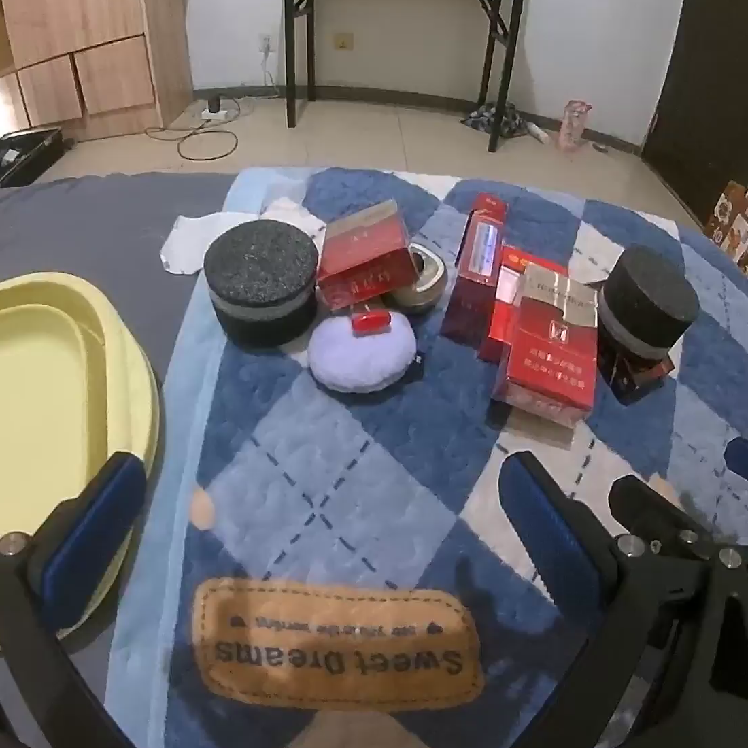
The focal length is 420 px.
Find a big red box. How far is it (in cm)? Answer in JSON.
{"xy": [364, 263], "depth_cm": 22.6}
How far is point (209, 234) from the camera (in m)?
0.331
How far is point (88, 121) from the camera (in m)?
1.481
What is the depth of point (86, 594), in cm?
6.5
